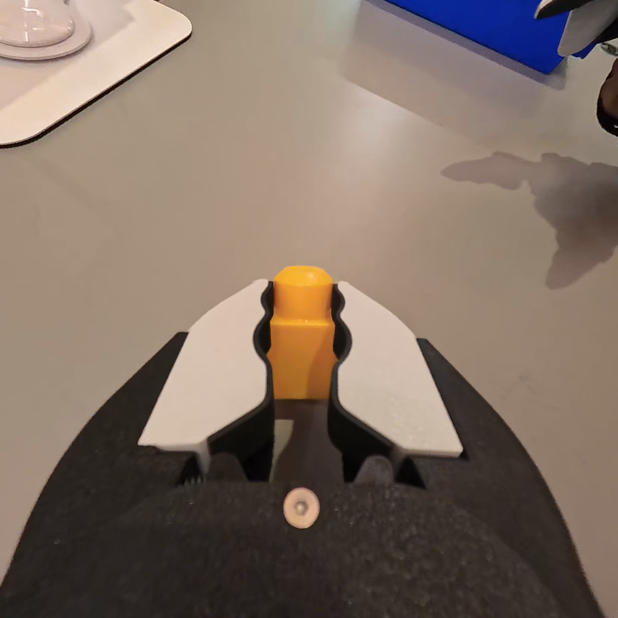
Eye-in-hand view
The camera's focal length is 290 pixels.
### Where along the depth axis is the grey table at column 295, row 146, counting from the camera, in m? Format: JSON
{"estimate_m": 0.240}

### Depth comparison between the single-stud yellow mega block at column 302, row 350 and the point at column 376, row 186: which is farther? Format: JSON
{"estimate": "point at column 376, row 186"}

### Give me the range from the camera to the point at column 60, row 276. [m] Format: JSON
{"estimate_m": 0.162}

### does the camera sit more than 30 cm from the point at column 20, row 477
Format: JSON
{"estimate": false}

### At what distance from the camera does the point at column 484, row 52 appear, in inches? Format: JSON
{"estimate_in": 14.7}

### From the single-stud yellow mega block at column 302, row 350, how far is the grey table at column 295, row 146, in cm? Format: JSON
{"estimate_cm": 18.9}

